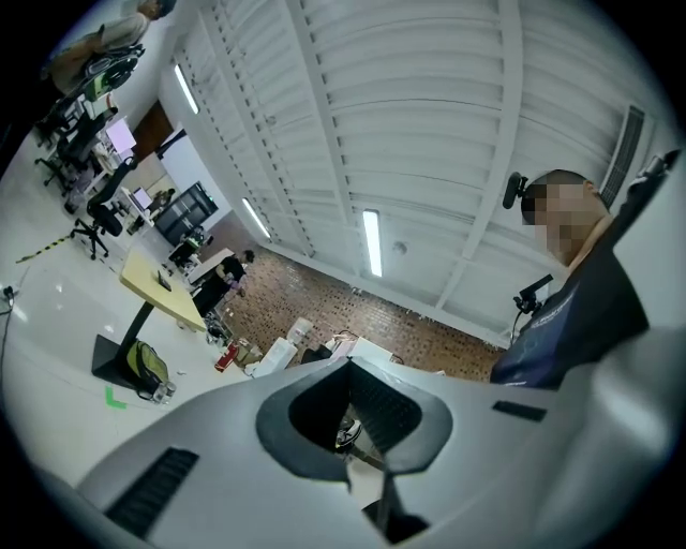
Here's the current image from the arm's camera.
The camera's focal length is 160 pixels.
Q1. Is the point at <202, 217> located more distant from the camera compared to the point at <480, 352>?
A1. yes

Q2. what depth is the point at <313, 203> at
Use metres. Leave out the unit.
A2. 2.70

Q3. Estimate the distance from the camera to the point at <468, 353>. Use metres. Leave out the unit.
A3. 2.12

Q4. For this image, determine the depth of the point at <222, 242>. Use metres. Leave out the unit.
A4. 5.67

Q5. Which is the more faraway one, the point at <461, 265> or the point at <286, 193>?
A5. point at <286, 193>

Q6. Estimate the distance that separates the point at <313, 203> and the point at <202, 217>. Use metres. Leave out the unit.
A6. 7.86

